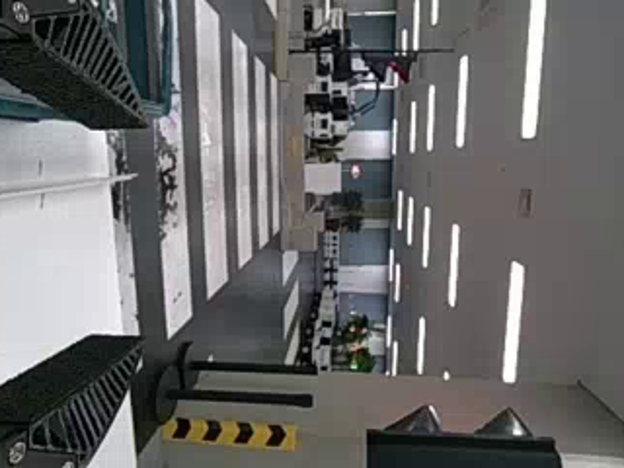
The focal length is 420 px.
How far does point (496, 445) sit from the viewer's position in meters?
1.634

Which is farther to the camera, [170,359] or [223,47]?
[223,47]

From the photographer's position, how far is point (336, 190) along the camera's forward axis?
30.031 feet

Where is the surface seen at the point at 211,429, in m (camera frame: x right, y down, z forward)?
(-0.591, 1.150, 2.452)

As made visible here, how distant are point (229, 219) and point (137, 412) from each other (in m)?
1.930

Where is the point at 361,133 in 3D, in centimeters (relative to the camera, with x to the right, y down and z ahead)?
(147.5, -302.8, 1277.3)

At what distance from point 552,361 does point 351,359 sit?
294.67 inches

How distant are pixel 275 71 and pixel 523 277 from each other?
4.196 meters

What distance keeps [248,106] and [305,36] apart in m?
2.599

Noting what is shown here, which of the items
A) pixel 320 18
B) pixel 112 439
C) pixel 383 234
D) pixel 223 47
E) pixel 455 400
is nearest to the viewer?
pixel 112 439

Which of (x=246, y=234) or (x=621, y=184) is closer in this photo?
(x=621, y=184)

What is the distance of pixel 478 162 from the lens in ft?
17.531

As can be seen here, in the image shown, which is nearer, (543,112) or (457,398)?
(457,398)

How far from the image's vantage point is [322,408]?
106.28 inches

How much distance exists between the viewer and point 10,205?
417 millimetres

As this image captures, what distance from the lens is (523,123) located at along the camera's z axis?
3.941m

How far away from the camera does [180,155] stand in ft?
8.823

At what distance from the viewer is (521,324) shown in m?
3.973

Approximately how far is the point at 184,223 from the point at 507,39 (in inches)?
152.45

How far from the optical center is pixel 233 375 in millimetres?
3190

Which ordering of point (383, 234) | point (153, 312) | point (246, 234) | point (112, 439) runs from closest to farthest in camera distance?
point (112, 439)
point (153, 312)
point (246, 234)
point (383, 234)

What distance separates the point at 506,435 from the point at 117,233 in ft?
6.135

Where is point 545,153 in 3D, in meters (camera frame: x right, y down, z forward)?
(1.934, -0.677, 3.579)
